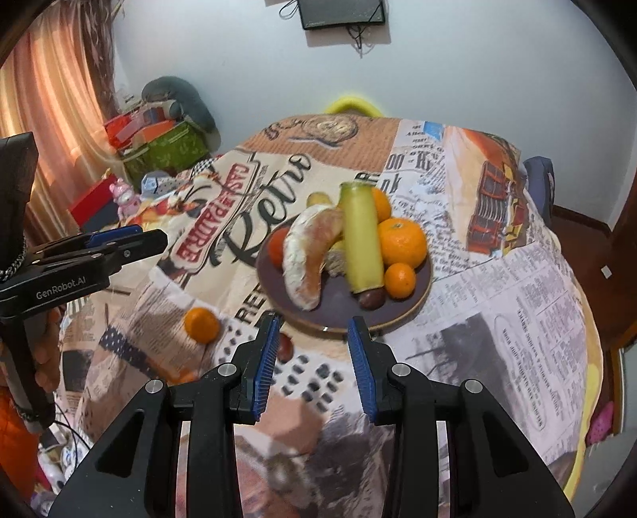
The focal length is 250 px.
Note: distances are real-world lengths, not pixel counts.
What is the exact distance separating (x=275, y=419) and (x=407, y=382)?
0.147 metres

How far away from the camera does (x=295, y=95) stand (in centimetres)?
112.7

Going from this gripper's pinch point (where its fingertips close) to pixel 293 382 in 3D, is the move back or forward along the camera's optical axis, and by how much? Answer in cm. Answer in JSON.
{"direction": "forward", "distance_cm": 6.7}

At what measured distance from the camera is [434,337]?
20.7 cm

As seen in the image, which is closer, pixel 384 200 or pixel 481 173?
pixel 384 200

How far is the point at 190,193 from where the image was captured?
0.396 m

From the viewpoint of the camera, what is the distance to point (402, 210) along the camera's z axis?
0.334 metres

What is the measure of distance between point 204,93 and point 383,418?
1.754 m

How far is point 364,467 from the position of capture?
14.0 centimetres

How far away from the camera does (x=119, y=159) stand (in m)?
1.172

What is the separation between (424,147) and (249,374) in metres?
0.499

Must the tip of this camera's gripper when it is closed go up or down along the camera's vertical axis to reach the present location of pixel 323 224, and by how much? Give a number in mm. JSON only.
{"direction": "up", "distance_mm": 76}

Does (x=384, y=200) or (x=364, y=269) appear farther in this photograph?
(x=384, y=200)

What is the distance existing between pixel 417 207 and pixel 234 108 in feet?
4.678

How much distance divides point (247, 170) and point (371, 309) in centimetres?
38.6

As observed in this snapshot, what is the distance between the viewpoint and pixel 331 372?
19.8 cm

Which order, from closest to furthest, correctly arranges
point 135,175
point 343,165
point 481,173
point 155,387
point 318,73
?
1. point 155,387
2. point 481,173
3. point 343,165
4. point 318,73
5. point 135,175

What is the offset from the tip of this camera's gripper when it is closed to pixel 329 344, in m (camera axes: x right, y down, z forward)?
(0.016, 0.037, 0.088)

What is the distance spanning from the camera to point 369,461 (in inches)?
5.61

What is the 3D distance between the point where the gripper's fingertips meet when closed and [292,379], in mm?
96

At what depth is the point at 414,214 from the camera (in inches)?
12.74

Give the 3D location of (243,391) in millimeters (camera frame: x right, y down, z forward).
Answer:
(-21, 40, 67)

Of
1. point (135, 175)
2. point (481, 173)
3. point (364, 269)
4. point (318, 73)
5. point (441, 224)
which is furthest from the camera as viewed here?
point (135, 175)

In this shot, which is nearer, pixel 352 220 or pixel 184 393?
pixel 184 393

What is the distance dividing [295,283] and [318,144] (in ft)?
1.221

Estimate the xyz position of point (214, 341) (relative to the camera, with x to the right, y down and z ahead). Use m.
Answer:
(-0.101, 0.081, 0.236)

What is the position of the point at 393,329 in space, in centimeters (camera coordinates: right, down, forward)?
(7.7, 6.1, 21.6)
